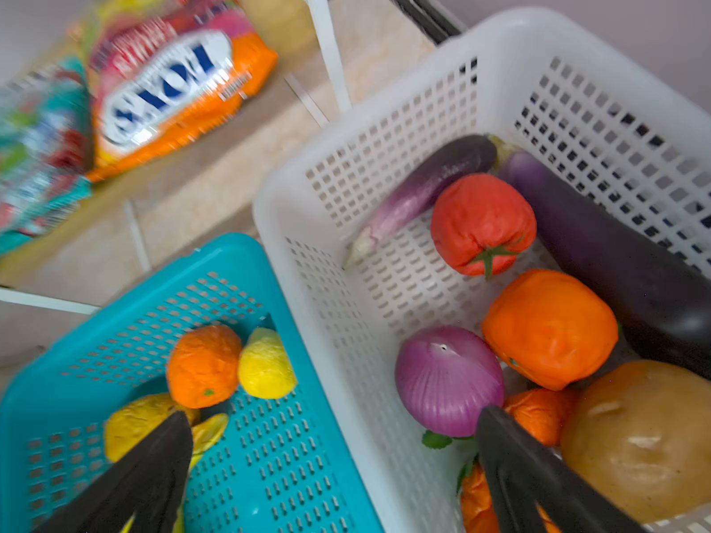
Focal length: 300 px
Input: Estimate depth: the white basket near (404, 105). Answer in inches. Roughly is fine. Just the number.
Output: 10
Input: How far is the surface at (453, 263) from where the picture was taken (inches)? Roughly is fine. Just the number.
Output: 10
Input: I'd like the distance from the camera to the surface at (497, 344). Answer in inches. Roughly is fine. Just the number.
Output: 9
